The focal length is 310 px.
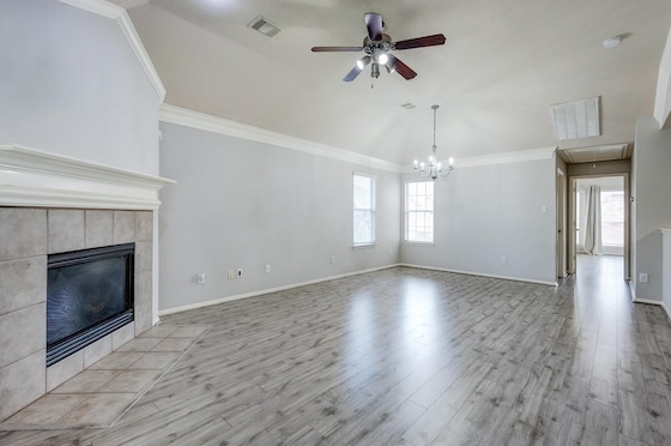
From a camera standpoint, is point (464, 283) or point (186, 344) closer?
point (186, 344)

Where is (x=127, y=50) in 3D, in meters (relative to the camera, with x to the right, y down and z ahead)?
(-1.94, -1.61, 2.91)

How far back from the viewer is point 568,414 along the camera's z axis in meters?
1.96

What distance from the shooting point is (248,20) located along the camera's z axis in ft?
9.45

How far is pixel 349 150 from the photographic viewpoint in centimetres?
623

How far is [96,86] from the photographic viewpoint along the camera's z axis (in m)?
2.59

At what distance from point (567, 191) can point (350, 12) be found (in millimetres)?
6728

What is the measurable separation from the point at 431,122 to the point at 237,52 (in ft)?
12.2

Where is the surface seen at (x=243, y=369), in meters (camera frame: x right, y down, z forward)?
(-0.73, 1.17, 2.56)

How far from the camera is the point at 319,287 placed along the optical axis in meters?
5.43

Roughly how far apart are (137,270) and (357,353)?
2.37m

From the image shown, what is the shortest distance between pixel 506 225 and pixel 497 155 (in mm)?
1415

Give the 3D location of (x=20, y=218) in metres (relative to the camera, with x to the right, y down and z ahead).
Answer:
(-2.03, -0.03, 2.06)

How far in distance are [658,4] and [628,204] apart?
5.14 metres

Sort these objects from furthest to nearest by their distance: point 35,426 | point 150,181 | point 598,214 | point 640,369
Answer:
point 598,214 → point 150,181 → point 640,369 → point 35,426

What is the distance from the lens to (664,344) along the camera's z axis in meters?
3.00

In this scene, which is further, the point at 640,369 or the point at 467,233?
the point at 467,233

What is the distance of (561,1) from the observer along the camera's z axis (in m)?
2.51

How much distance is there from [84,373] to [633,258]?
290 inches

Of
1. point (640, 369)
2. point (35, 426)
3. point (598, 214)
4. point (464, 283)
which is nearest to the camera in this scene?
point (35, 426)

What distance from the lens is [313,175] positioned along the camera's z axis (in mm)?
5705

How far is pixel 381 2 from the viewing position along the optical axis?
2.60 meters

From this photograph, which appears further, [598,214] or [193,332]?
[598,214]
